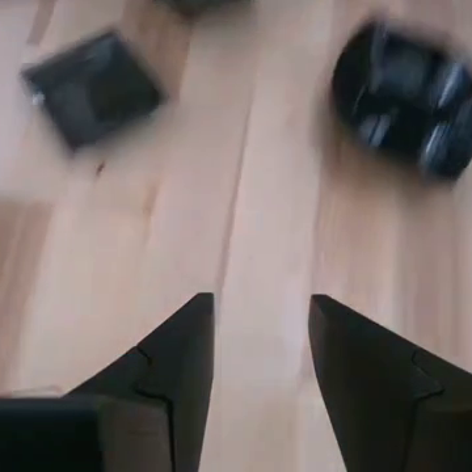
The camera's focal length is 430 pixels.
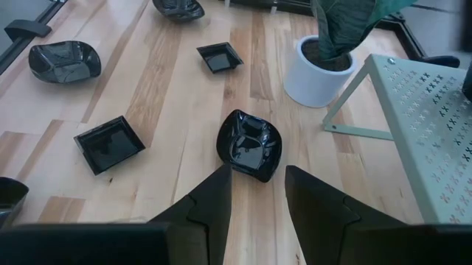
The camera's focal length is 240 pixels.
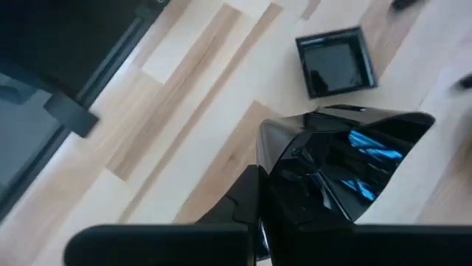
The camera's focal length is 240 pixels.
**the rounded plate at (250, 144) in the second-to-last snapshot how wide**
It measures about 8.5 cm.

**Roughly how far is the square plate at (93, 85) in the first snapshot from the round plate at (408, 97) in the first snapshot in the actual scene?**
It comes to 17.9 cm.

